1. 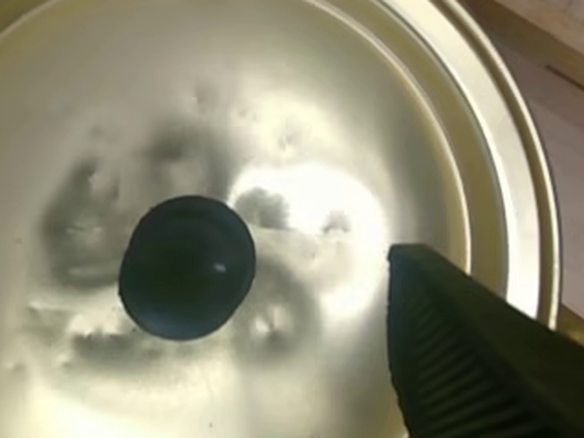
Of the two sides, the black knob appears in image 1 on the left.
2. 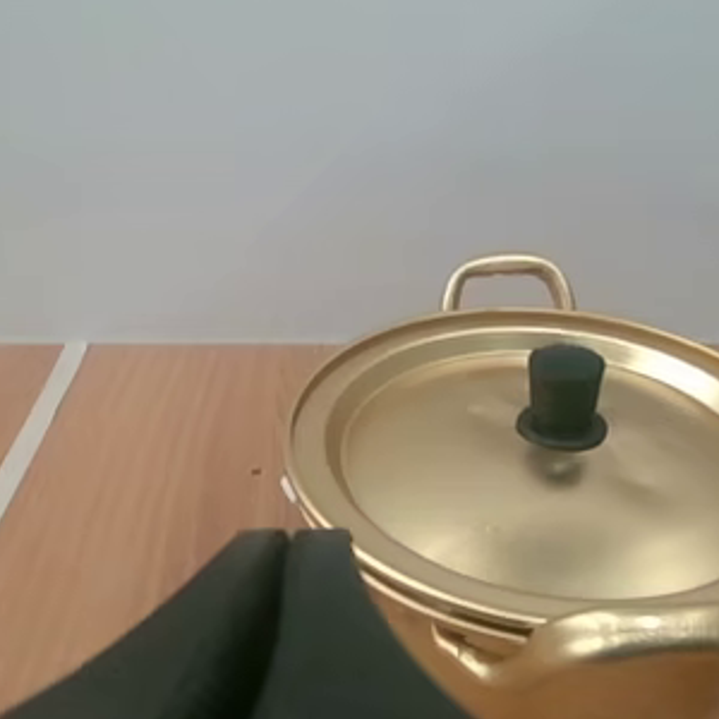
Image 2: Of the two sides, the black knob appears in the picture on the right.
